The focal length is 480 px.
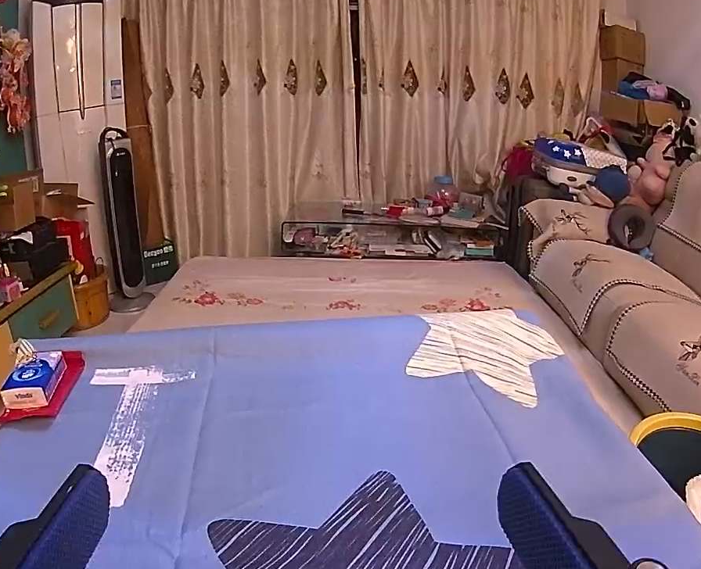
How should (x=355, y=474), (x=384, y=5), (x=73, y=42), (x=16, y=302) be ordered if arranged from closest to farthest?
(x=355, y=474)
(x=16, y=302)
(x=73, y=42)
(x=384, y=5)

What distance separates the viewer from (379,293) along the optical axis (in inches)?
83.14

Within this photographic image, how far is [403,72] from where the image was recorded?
2696 mm

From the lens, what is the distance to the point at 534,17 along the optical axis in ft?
8.14

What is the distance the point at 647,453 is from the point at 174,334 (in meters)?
0.59

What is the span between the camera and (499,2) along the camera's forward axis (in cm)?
245.9

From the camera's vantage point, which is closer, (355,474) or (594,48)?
(355,474)

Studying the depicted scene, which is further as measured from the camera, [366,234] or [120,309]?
[366,234]

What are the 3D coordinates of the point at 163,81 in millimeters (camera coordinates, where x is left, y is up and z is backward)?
(1088, 1261, -2579)

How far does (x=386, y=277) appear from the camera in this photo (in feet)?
7.56

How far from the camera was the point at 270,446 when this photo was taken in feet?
1.24

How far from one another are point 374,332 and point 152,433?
267mm

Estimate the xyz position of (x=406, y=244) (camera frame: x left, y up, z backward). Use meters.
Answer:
(-0.307, 0.222, -2.627)

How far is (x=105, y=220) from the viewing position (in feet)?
7.59

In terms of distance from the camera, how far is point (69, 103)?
210.3 centimetres

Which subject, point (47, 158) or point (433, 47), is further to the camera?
point (433, 47)

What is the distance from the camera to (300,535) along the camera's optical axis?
0.29 m

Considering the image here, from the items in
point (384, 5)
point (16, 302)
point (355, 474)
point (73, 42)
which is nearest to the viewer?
point (355, 474)

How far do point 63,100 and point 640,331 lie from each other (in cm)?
274.1

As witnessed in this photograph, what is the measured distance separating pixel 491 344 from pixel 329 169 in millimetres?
2528

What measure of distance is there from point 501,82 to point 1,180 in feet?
9.02

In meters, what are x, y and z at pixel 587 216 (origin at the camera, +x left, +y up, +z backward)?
(-1.131, 0.345, -2.093)

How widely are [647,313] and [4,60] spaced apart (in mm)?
2918
